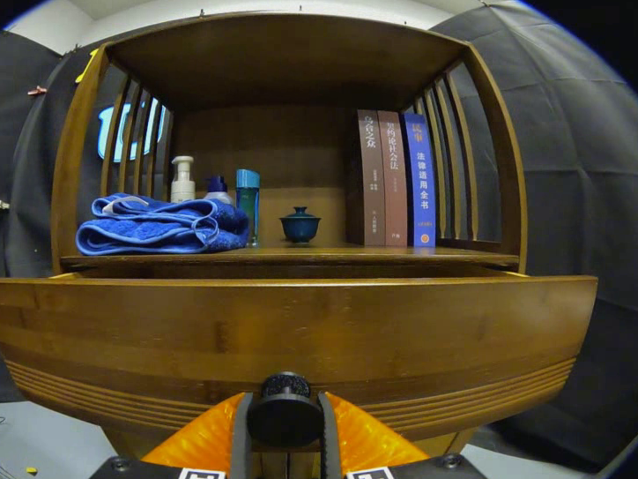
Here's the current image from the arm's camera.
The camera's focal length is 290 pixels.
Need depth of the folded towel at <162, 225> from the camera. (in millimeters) 255mm.
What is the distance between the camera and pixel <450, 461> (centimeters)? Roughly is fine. 6cm.
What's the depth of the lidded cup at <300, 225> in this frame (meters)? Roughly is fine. 0.48m.
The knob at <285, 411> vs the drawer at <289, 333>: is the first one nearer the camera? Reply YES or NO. YES.
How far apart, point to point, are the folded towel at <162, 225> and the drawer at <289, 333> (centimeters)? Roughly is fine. 19cm.
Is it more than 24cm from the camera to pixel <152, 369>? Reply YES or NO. NO.
